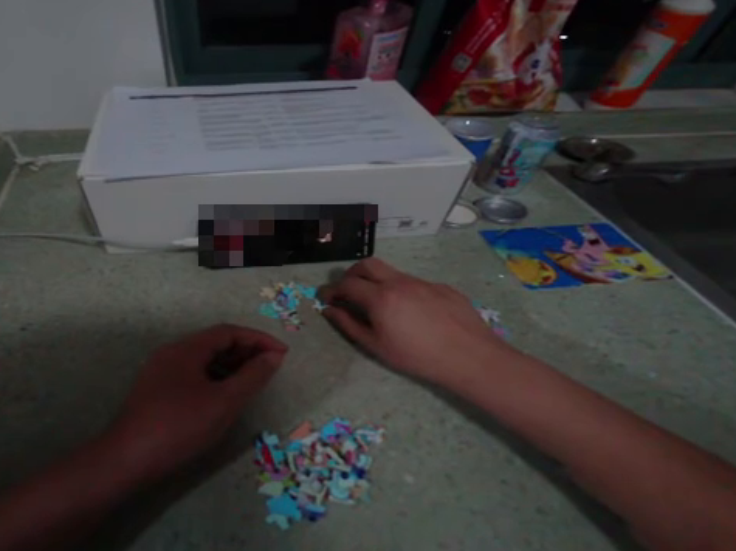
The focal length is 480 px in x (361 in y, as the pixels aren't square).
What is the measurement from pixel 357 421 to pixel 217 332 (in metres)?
0.131

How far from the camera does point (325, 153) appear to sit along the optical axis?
414 millimetres

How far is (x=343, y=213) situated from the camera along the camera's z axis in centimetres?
45.6

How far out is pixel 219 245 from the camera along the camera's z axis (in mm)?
412

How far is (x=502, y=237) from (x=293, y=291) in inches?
9.74

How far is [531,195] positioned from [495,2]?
0.309 metres

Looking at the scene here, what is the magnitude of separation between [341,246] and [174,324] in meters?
0.184

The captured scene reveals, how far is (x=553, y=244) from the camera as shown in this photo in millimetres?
554

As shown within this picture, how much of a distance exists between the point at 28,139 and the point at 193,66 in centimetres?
26.4

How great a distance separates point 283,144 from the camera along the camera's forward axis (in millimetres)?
417

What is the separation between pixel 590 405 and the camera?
0.337m

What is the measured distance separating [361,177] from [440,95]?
33.2 cm

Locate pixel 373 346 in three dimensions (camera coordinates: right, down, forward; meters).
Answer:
(0.000, 0.069, 0.385)

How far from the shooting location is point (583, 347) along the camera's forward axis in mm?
456

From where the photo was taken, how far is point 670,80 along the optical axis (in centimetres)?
90.5

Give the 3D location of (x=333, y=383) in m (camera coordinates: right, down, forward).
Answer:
(-0.030, 0.106, 0.388)

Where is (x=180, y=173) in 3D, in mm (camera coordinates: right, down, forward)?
(-154, -109, 364)

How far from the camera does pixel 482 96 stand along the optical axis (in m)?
0.630
